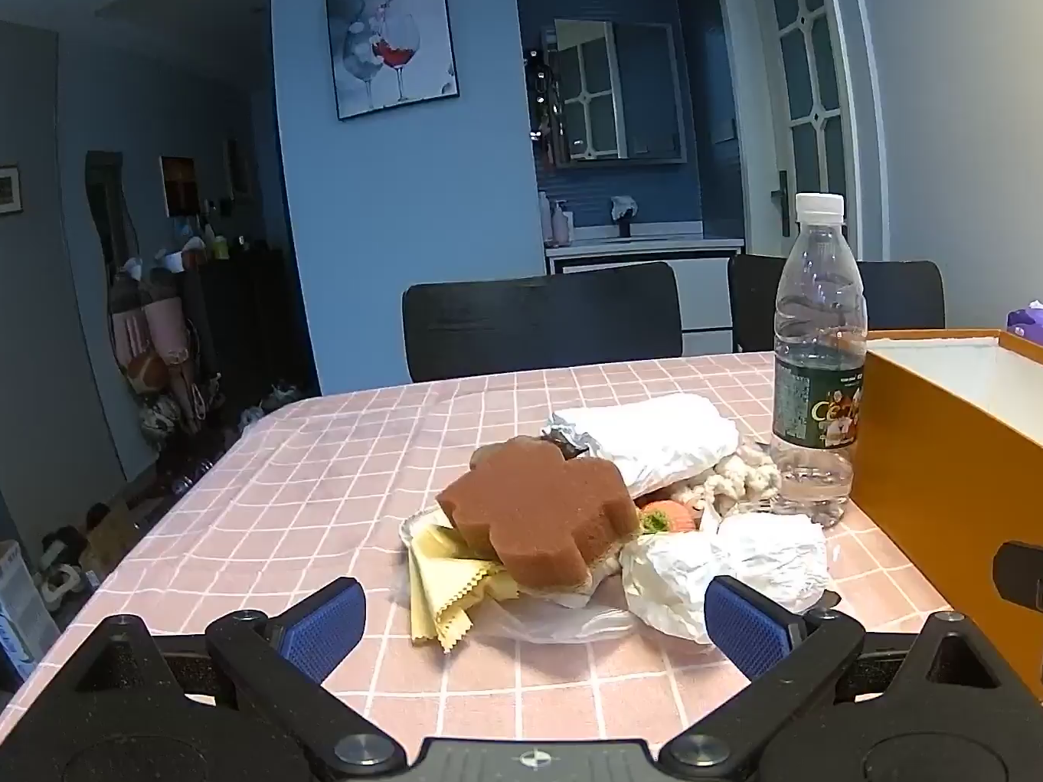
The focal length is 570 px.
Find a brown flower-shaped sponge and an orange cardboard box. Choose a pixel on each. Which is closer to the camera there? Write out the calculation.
Brown flower-shaped sponge: at (546, 515), depth ≈ 29.8 cm
Orange cardboard box: at (989, 438), depth ≈ 23.8 cm
Comparison: 23.8 < 29.8
Closer to the camera: orange cardboard box
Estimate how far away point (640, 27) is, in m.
2.082
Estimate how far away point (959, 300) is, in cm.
94.2
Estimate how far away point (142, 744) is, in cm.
4.9
